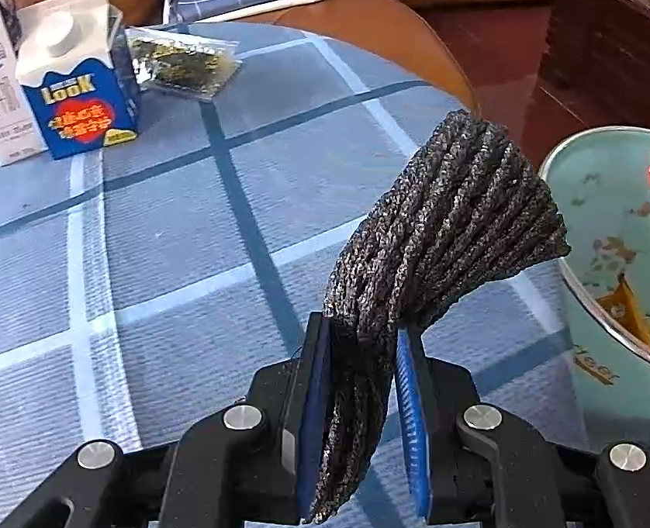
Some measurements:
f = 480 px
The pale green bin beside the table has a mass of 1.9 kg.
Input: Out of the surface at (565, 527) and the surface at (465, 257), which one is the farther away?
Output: the surface at (465, 257)
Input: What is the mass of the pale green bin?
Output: 1.9 kg
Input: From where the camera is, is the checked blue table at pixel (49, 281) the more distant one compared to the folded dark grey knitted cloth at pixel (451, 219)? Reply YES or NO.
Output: YES
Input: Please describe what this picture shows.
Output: A black gripper with blue inner pads has a dark grey ribbed knitted item between its jaws above a table with a blue checked cloth, with a blue and white carton and a clear packet at the far side and a pale green bin to the right.
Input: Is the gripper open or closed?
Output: The gripper is partly open, with a gap between its jaws.
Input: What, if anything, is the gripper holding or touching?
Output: It has a dark grey ribbed knitted item between its jaws.
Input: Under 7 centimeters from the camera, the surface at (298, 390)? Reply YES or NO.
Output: NO
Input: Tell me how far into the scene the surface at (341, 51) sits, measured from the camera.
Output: around 35.8 centimeters
